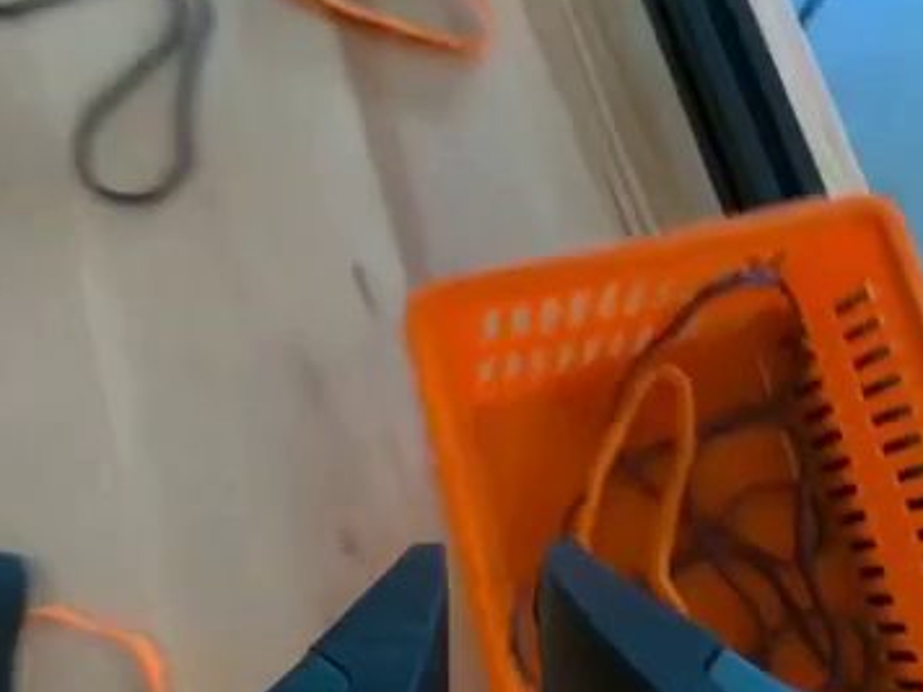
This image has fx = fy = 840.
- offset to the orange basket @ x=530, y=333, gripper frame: 0.014 m to the right; 0.008 m up; 0.097 m forward
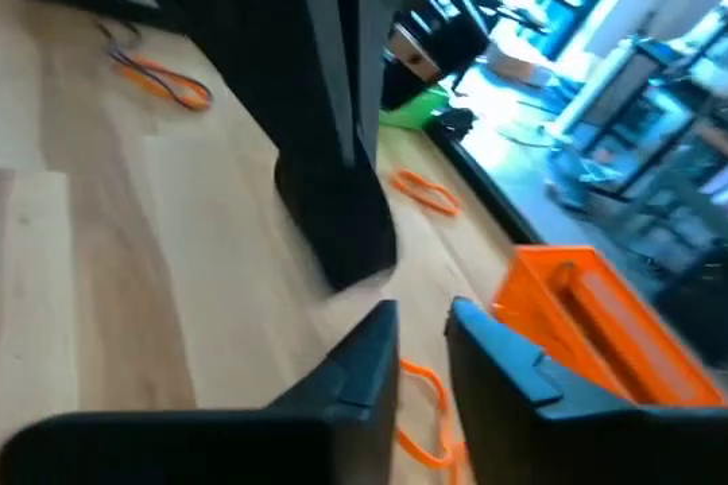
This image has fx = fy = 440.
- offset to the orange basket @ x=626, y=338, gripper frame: 0.183 m to the right; 0.142 m down; 0.208 m forward
